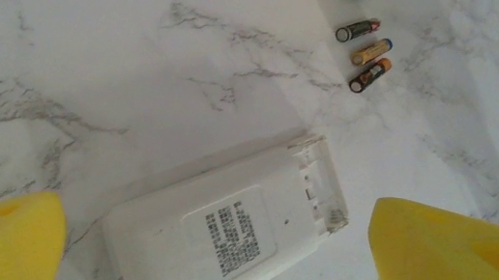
For alignment with the batteries located at (x=371, y=50), the direction of travel is right.
With respect to the gripper tips, the lateral displacement of the wider remote located at (x=225, y=238) is 0.3 cm to the right.
In the wrist view, the vertical jog that puts the tool tip in line with the wider remote located at (x=225, y=238) is 5.5 cm down.
For the fingertips to be even with the batteries located at (x=371, y=50), the arm must advance 17.5 cm.
The along-axis distance from the fingertips to the wider remote located at (x=225, y=238) works out to 3.9 cm.
